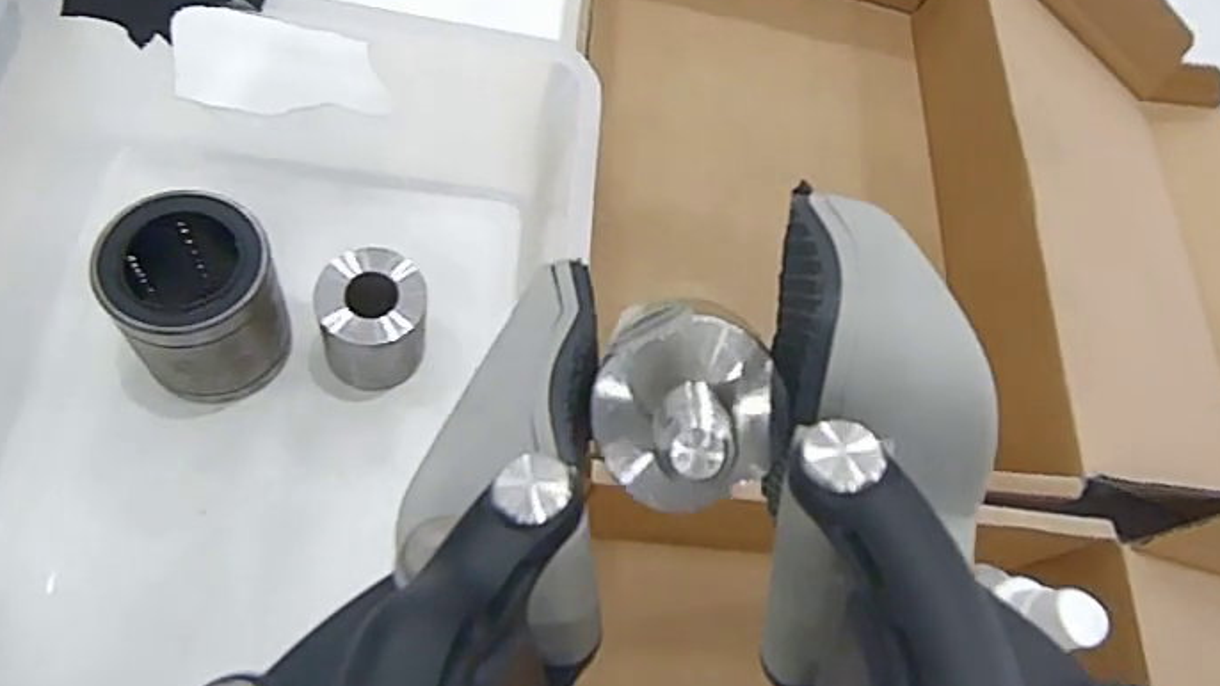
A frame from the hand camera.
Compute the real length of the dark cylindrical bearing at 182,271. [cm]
~7.8 centimetres
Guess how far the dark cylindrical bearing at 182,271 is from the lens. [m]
~0.300 metres
